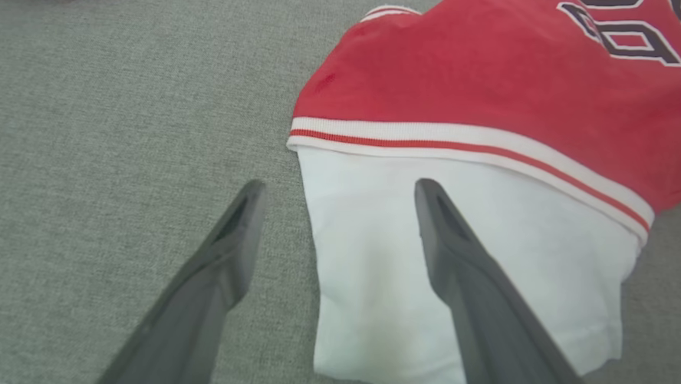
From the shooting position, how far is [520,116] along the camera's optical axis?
0.169 meters

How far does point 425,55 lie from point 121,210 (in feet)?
0.494

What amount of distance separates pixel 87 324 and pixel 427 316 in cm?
12.6

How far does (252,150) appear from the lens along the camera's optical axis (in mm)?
170

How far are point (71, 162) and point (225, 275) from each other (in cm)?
12.1

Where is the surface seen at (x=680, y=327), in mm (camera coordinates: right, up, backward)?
(152, -61, -162)

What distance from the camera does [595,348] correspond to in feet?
0.460

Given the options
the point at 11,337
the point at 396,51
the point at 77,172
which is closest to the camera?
the point at 11,337

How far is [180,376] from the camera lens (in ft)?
0.208

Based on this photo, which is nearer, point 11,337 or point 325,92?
point 11,337

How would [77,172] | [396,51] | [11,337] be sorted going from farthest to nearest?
[396,51]
[77,172]
[11,337]

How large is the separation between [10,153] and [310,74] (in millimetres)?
142

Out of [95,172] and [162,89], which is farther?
[162,89]

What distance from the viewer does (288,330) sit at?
0.142m

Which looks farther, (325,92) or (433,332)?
(325,92)

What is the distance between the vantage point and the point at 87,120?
0.165 meters

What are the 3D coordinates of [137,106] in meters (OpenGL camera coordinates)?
(-0.096, 0.041, -0.173)

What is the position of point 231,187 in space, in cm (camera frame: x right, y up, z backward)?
(-4.7, 0.2, -16.0)

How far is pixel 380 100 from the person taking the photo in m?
0.179

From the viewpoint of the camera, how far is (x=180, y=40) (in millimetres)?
202

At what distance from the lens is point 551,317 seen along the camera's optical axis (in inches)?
5.45

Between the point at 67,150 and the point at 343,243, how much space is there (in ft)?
0.411

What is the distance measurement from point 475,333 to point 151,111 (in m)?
0.166
